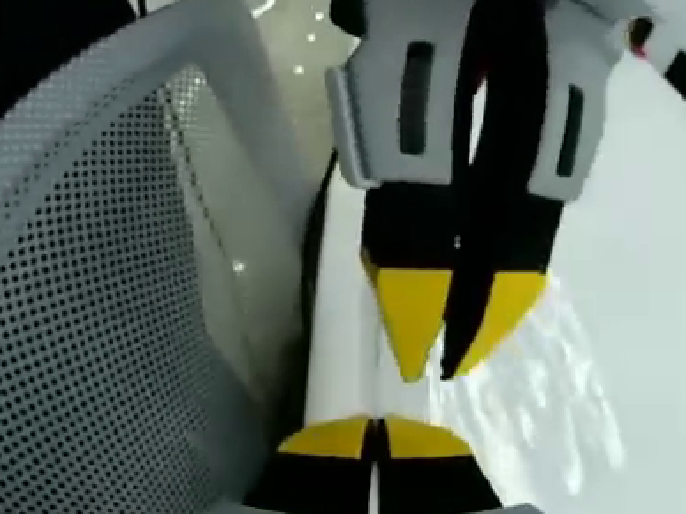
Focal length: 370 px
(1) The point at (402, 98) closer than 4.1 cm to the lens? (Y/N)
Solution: N
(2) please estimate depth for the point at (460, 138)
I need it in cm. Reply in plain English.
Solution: Roughly 9 cm from the viewpoint.
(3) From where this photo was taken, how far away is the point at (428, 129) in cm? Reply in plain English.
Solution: It's roughly 8 cm from the lens.
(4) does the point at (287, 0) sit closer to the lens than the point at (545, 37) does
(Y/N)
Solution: N
